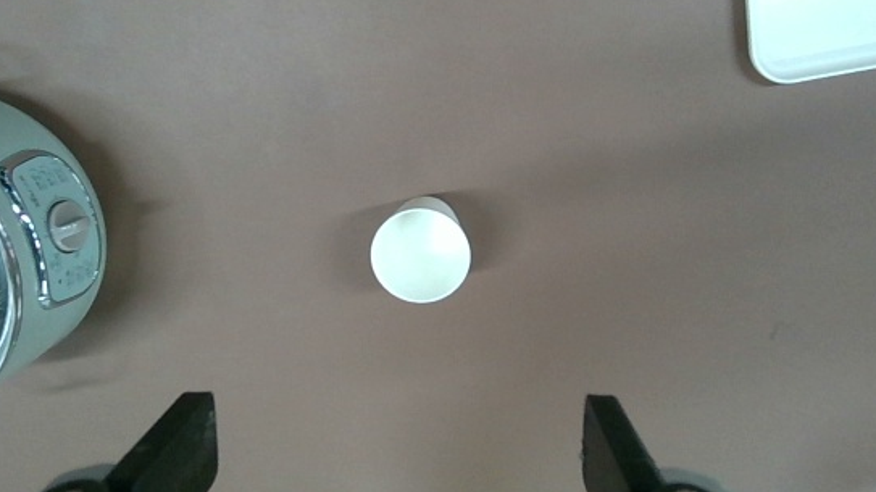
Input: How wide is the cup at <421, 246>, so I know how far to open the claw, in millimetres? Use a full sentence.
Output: The cup at <421, 246> is approximately 79 mm in width.
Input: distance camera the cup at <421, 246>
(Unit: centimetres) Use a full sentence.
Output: The cup at <421, 246> has a depth from the camera of 47.7 cm.
